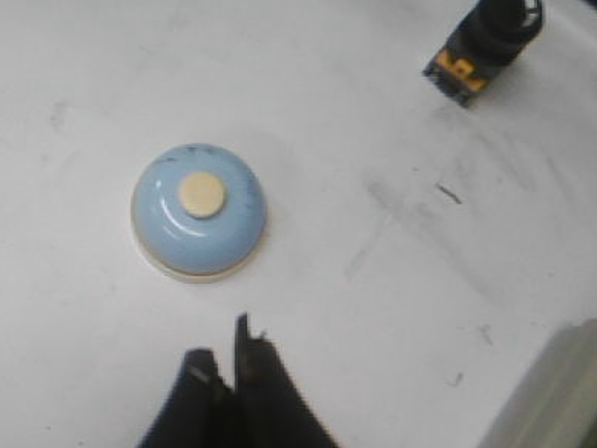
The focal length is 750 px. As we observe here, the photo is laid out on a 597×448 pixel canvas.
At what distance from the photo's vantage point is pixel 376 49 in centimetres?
38.2

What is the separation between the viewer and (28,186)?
0.338 meters

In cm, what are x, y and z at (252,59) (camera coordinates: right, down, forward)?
(-2.3, -8.1, 37.0)

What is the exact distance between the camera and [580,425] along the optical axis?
30.4 centimetres

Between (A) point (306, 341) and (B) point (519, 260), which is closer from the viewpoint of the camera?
(A) point (306, 341)

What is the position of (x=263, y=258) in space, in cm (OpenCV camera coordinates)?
(-1.6, 1.6, 35.0)

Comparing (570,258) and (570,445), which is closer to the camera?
(570,445)

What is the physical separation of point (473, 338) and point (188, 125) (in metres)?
0.165

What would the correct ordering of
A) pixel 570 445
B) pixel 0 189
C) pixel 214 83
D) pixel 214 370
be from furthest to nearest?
1. pixel 214 83
2. pixel 0 189
3. pixel 570 445
4. pixel 214 370

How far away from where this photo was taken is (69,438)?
318 millimetres

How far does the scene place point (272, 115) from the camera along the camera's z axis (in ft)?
1.200

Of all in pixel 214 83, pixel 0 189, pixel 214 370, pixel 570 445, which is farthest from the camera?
pixel 214 83

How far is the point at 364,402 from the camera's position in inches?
13.53

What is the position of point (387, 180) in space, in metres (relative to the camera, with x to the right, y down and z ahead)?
(0.042, -0.021, 0.368)

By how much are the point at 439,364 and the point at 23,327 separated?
18.7 cm

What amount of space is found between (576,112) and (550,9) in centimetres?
5.6

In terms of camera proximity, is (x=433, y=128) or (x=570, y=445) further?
(x=433, y=128)

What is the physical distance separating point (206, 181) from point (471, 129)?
0.474 ft

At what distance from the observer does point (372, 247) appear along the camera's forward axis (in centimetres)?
36.0

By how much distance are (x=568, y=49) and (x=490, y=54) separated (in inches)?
3.12

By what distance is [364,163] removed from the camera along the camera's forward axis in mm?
368

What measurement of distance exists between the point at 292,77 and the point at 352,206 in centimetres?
7.0

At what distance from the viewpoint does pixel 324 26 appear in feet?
1.248
